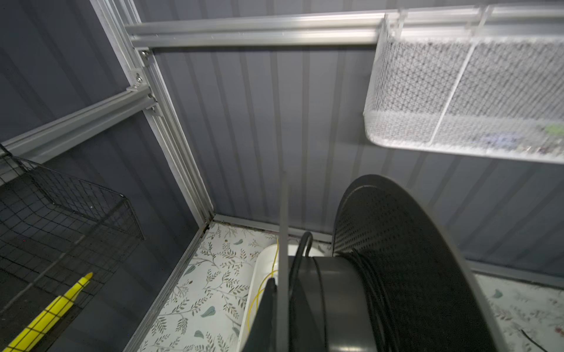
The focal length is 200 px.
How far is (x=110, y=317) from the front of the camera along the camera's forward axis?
1.301 ft

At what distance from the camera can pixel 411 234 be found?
0.096m

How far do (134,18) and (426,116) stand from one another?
483 millimetres

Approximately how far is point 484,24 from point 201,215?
70.1 centimetres

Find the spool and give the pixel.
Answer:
[397, 259]

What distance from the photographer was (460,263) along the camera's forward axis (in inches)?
2.78

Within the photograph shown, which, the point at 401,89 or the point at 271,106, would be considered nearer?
the point at 401,89

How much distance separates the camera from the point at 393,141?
239 mm

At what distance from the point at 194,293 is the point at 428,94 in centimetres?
55.7

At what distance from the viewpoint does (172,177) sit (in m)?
0.518

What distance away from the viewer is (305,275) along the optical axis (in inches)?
4.25

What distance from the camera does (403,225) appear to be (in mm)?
102

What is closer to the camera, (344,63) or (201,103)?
(344,63)

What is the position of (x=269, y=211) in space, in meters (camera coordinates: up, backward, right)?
(-0.100, -0.595, -0.037)

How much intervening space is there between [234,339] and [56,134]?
1.438 feet

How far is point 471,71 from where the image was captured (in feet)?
0.594

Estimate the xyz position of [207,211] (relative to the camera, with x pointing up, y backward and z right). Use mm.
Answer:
(-107, -643, -242)

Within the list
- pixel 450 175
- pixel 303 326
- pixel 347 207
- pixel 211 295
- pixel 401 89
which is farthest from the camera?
pixel 211 295
